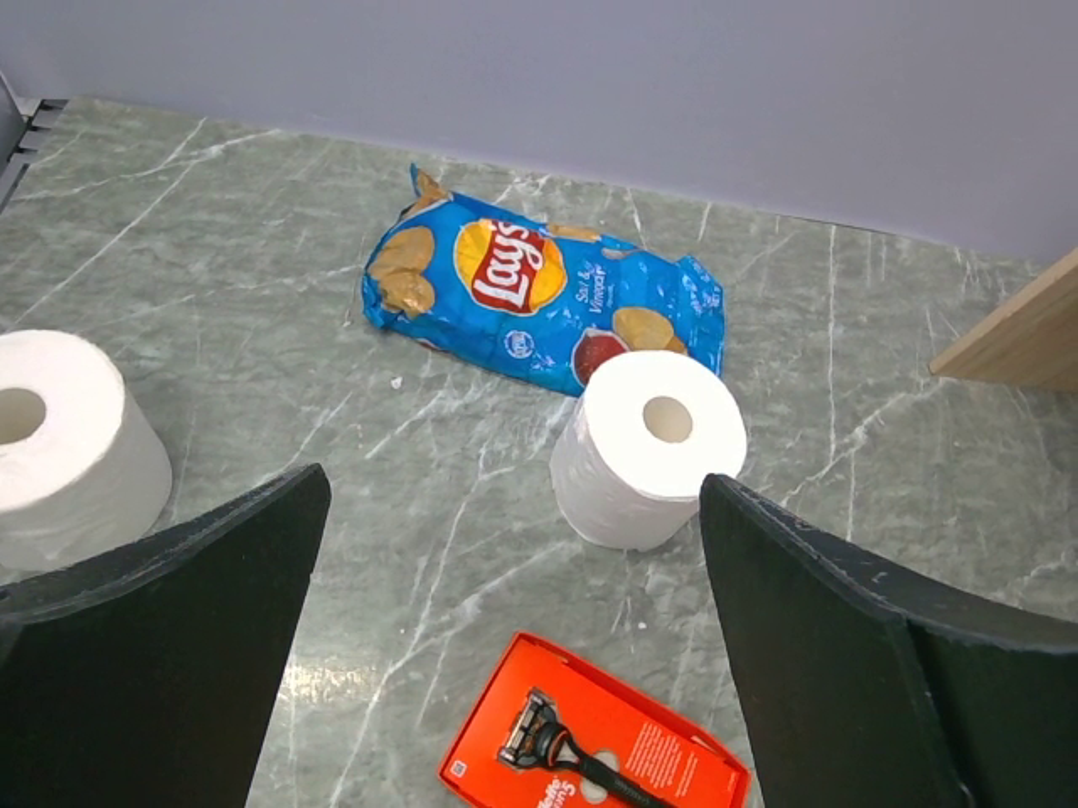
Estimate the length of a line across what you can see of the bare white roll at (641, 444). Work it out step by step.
True size ≈ 14.5 cm
Edges: (565, 517), (714, 376)
Apparent size = √((714 − 565)² + (517 − 376)²) = 205 px
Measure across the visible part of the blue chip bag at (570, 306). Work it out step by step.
True size ≈ 30.0 cm
Edges: (380, 244), (721, 356)
Apparent size = √((721 − 380)² + (356 − 244)²) = 359 px
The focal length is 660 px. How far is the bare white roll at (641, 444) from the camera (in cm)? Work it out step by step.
Depth = focal length × true size / apparent size = 660 × 14.5 / 205 = 46.7 cm
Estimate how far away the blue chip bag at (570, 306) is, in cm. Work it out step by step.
Depth = focal length × true size / apparent size = 660 × 30.0 / 359 = 55.2 cm
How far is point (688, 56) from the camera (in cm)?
57.8
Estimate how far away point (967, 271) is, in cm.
74.3
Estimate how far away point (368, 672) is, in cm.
41.0
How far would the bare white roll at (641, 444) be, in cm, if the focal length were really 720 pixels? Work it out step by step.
Depth = focal length × true size / apparent size = 720 × 14.5 / 205 = 50.9 cm
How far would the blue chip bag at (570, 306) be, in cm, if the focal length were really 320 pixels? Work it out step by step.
Depth = focal length × true size / apparent size = 320 × 30.0 / 359 = 26.7 cm
